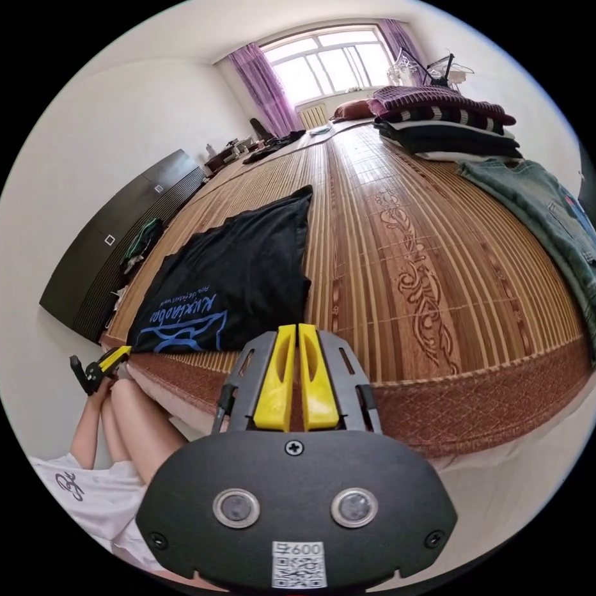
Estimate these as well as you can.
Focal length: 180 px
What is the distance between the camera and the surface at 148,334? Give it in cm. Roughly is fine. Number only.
49
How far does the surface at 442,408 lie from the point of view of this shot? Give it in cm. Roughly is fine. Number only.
13
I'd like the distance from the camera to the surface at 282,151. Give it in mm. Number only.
1156
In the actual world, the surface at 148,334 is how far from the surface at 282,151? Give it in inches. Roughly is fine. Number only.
59
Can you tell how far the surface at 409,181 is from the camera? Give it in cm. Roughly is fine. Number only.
33
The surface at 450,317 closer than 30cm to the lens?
Yep.
